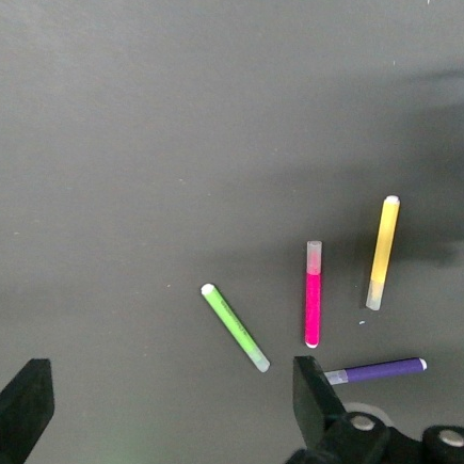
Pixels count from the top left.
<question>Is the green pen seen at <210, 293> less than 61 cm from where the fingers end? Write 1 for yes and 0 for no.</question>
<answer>1</answer>
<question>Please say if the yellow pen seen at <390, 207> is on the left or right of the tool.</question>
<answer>Right.</answer>
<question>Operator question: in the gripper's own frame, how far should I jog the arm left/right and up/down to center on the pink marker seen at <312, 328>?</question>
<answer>13.9 cm right; 8.1 cm down.</answer>
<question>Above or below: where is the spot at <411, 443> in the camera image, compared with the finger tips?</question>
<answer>Below.</answer>
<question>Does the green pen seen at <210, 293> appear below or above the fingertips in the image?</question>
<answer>Above.</answer>
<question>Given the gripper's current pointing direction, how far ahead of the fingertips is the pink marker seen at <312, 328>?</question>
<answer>31.0 cm.</answer>
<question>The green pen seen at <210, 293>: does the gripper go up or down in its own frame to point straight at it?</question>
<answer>Down.</answer>
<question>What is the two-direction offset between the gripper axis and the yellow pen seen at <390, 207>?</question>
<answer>20.9 cm right; 6.1 cm up.</answer>
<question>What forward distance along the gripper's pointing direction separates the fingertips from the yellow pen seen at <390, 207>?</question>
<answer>27.2 cm.</answer>
